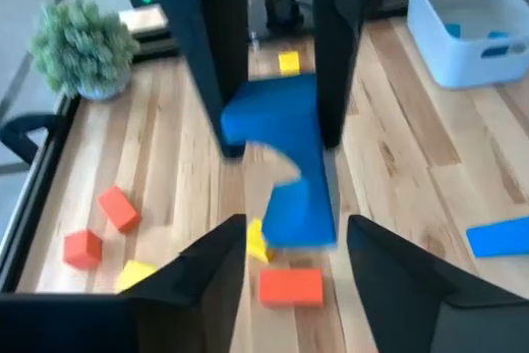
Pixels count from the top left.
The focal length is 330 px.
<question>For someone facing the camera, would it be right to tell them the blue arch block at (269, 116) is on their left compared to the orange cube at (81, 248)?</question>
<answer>yes</answer>
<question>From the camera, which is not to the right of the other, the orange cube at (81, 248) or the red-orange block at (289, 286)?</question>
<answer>the orange cube</answer>
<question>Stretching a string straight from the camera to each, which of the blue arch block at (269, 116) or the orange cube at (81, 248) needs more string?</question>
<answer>the orange cube</answer>
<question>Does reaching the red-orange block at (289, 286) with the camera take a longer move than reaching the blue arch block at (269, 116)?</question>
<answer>yes</answer>
